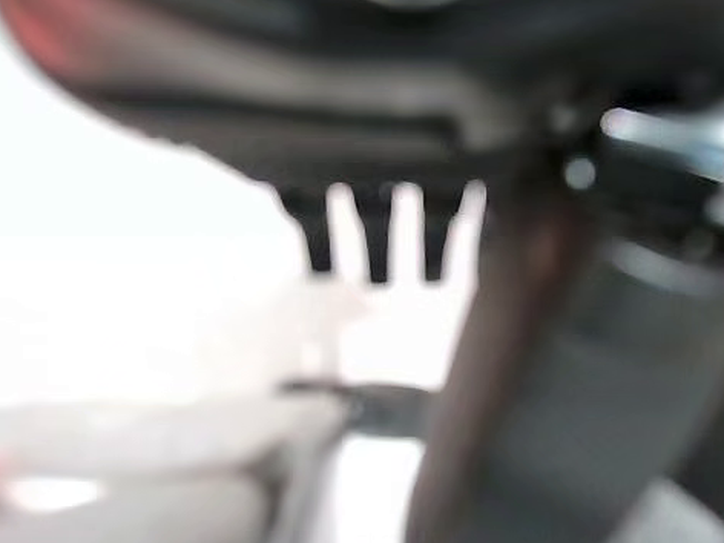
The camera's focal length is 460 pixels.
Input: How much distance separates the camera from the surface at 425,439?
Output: It's about 83mm away.
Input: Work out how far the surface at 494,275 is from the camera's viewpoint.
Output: The depth is 63mm.
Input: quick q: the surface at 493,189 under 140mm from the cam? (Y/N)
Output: Y.
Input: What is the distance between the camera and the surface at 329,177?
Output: About 71mm from the camera.
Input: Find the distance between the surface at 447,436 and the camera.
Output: About 72mm from the camera.
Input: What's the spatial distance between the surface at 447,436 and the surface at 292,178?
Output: That's roughly 47mm.
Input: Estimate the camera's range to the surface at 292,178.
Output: Estimated at 73mm.
